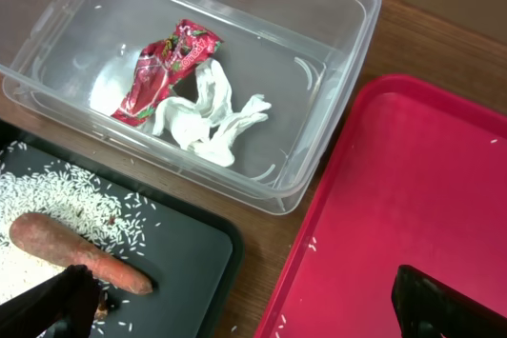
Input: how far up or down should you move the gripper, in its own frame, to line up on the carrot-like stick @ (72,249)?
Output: Down: 9.9 cm
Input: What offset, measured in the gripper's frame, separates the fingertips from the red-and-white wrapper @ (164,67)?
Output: Left: 7.6 cm, up: 3.3 cm and forward: 23.4 cm
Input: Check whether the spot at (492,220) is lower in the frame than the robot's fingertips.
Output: No
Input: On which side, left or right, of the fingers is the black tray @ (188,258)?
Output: Left
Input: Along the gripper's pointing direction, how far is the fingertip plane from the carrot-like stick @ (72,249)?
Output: 13.0 cm
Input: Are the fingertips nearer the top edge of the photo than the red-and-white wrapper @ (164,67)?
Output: No
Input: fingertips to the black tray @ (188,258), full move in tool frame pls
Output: Left: 5.2 cm, down: 12.4 cm and forward: 14.9 cm
